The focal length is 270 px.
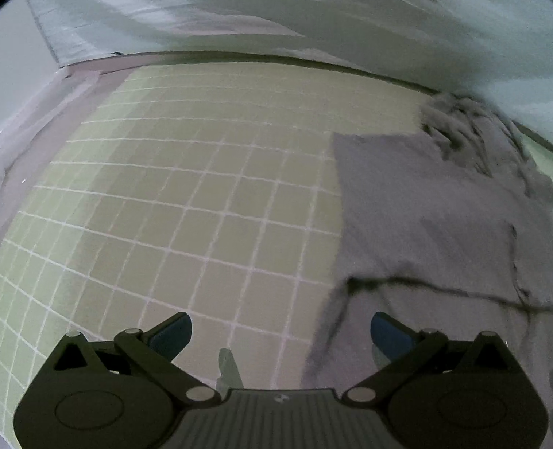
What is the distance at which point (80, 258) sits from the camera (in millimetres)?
222

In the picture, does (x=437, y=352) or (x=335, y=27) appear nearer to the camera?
(x=437, y=352)

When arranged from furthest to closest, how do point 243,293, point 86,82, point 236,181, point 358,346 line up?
point 86,82 > point 236,181 > point 243,293 > point 358,346

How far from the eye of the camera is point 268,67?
16.60 inches

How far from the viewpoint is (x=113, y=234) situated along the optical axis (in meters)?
0.24

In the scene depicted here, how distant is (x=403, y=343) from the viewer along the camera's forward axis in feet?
0.29

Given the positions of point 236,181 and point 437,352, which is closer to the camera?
point 437,352

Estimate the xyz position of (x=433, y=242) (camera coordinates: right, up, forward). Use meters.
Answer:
(0.140, -0.015, 0.211)

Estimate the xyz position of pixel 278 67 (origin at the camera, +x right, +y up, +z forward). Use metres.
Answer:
(0.002, 0.281, 0.423)

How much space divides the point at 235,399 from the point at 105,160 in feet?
1.17

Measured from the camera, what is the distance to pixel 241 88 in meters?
0.38

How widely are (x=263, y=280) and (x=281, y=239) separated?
1.58 inches

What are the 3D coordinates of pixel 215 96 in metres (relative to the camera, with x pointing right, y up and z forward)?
(-0.093, 0.195, 0.369)

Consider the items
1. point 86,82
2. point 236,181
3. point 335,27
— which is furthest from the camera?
point 86,82

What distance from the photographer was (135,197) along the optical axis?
10.33 inches

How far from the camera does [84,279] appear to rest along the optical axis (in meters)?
0.21

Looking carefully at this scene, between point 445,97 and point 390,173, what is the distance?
0.781ft

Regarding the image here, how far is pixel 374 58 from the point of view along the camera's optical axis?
375mm

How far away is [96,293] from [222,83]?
35.8cm

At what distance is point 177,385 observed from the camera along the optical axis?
2.25 inches

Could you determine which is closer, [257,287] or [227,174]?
[257,287]

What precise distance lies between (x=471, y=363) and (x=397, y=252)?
15.7cm

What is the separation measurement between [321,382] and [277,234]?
0.13 meters
